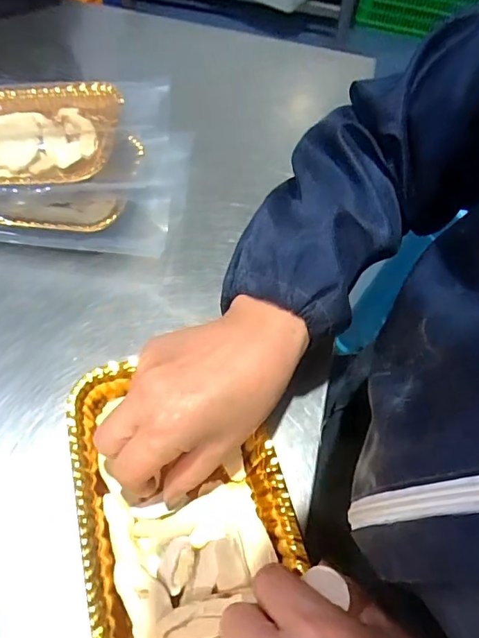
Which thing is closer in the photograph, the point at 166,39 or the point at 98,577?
the point at 98,577

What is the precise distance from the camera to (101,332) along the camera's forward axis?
0.376m

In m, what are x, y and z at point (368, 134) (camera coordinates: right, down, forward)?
(0.083, -0.120, 0.318)

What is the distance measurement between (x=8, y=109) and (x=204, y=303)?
27.5cm

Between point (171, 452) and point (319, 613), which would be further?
point (171, 452)

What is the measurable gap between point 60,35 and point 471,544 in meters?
0.827

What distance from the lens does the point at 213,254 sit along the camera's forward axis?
0.424 metres

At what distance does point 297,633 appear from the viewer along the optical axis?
20.9 cm

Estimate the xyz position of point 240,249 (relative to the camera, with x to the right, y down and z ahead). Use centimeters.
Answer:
(0.1, -4.7, 33.1)

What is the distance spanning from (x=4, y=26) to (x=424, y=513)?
31.67 inches

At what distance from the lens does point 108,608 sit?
0.869 ft

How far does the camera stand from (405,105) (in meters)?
0.304

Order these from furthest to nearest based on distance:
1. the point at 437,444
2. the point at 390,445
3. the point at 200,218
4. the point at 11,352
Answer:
the point at 200,218
the point at 11,352
the point at 390,445
the point at 437,444

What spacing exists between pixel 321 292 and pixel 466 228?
0.081m

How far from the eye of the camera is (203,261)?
41.9 cm

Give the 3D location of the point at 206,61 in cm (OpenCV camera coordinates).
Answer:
(-5.9, -46.3, 88.2)

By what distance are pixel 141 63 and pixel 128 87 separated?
47.7 centimetres

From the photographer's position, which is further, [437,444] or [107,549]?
[107,549]

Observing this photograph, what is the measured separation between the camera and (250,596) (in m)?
0.276

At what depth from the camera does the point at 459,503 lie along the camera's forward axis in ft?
0.611

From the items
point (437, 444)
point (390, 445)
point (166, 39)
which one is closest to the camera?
point (437, 444)

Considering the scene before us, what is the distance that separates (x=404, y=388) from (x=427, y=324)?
0.034 metres

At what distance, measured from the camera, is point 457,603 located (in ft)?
0.603
